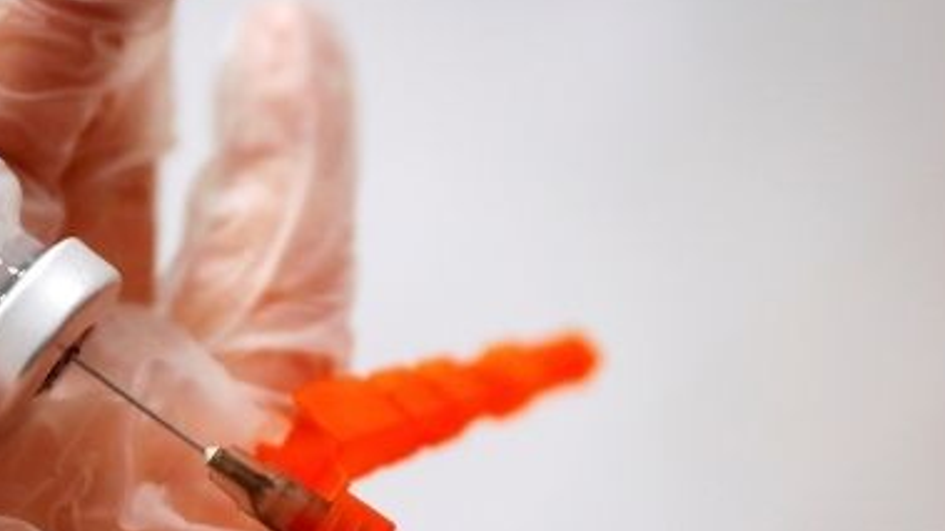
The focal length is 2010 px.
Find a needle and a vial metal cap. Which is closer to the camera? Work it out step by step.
Needle: at (138, 402), depth ≈ 23.0 cm
Vial metal cap: at (31, 335), depth ≈ 20.3 cm
Compare the depths: 20.3 < 23.0
Answer: vial metal cap
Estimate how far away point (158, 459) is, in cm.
25.3
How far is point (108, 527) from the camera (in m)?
0.249
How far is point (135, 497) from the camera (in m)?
0.250
